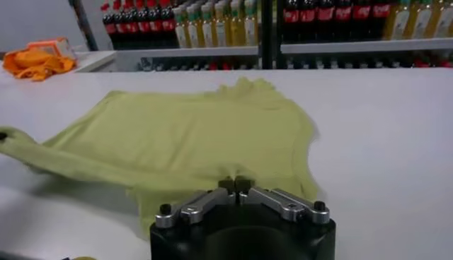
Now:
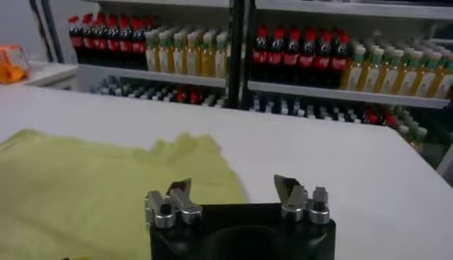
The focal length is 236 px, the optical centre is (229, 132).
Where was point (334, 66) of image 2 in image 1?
[376, 14]
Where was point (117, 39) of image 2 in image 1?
[147, 20]
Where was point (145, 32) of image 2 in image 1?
[172, 9]
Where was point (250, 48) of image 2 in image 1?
[281, 8]
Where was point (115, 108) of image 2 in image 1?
[159, 82]
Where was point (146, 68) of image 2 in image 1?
[178, 46]
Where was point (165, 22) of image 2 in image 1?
out of view
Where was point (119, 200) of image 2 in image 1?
[182, 155]
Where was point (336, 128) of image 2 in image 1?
[386, 75]
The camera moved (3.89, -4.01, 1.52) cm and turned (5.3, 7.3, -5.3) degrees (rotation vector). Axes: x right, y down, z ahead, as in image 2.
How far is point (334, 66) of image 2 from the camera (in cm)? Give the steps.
Same point in image 1: (376, 14)
Lens distortion: small
Without the rotation = (376, 14) rotated by (-5.3, -7.3, 5.3) degrees = (341, 58)
Parallax in y = 58 - 66 = -8 px, too small to triangulate
Depth by eye ≈ 104.3 cm
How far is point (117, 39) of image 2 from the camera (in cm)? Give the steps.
Same point in image 1: (147, 20)
Lens distortion: small
Without the rotation = (147, 20) rotated by (-5.3, -7.3, 5.3) degrees = (126, 32)
Parallax in x = 126 - 117 = 9 px, too small to triangulate
Depth by eye ≈ 117.4 cm
